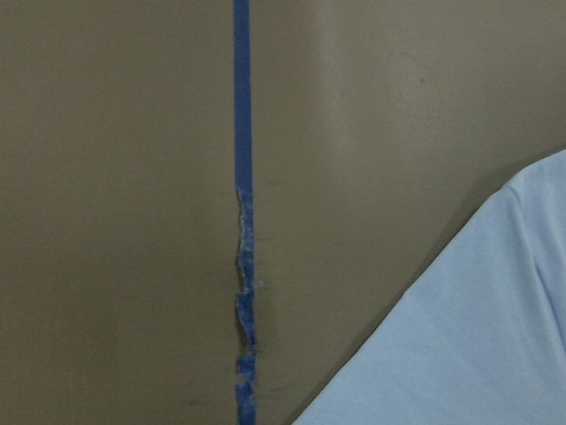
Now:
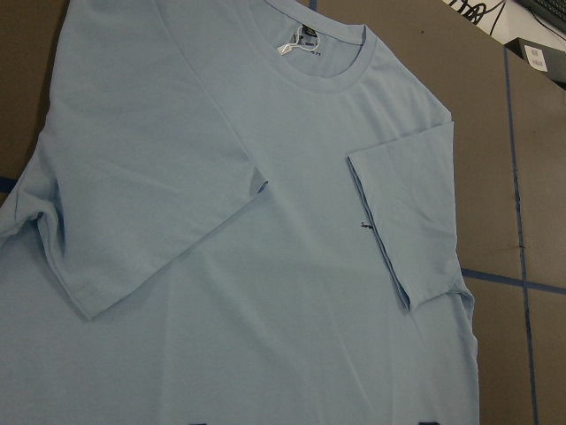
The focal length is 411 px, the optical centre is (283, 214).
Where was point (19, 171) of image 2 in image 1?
out of view
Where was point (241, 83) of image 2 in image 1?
out of view
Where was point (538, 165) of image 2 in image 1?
out of view
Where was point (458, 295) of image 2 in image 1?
out of view
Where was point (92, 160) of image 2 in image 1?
out of view
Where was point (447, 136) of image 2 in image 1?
out of view
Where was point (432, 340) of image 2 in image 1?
out of view
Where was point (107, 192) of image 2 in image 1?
out of view
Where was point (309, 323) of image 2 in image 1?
out of view
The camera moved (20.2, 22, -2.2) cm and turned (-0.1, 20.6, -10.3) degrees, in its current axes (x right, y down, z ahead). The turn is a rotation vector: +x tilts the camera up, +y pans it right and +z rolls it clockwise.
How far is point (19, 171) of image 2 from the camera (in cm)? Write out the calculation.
Same point in image 1: out of view, so can't triangulate
Estimated depth ≈ 27.2 cm
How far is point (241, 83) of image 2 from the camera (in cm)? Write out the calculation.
Same point in image 1: out of view, so can't triangulate
Estimated depth ≈ 38.1 cm
